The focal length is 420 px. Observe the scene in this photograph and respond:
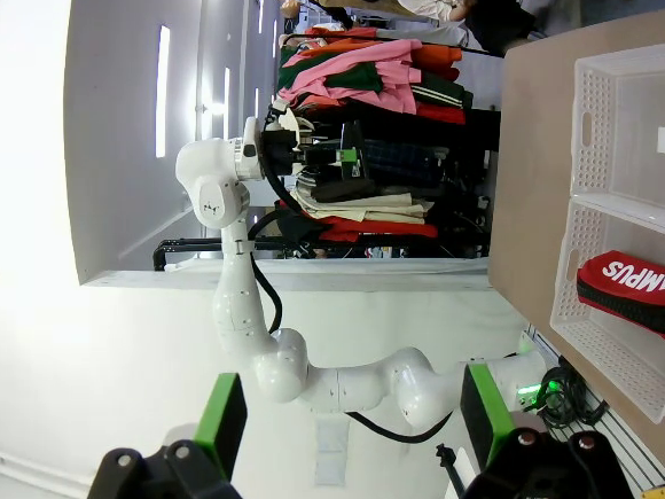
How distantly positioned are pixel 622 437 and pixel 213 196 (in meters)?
0.924

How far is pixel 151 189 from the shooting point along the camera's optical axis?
2.936 metres

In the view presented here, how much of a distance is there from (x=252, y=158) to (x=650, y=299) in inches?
26.00

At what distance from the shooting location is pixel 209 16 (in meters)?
3.898

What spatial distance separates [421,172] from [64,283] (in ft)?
6.363

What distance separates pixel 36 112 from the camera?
167.6cm

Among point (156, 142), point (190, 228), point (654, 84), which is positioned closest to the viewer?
point (654, 84)

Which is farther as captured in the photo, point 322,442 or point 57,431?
point 57,431

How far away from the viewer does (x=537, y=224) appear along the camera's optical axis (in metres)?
0.784

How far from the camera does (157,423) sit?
2107 mm

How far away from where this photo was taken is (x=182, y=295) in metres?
1.938

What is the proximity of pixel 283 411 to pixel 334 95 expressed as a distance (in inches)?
58.13

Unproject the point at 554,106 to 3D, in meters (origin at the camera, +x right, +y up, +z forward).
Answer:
(0.424, 0.278, 0.689)

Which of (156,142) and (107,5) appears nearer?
(107,5)

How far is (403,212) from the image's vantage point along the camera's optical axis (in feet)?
6.887

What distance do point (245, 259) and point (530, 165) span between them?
2.053ft

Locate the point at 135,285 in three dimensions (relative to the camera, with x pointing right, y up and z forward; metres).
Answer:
(-1.009, -0.178, 1.969)

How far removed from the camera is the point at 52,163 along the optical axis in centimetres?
175.4

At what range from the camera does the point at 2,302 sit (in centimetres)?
190.8

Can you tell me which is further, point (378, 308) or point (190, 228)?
point (190, 228)

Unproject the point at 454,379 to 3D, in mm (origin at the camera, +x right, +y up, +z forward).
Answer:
(286, -305, 918)

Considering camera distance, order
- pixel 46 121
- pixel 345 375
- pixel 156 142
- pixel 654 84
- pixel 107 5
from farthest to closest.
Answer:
pixel 156 142 → pixel 107 5 → pixel 46 121 → pixel 345 375 → pixel 654 84

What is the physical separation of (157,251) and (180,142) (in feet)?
5.564
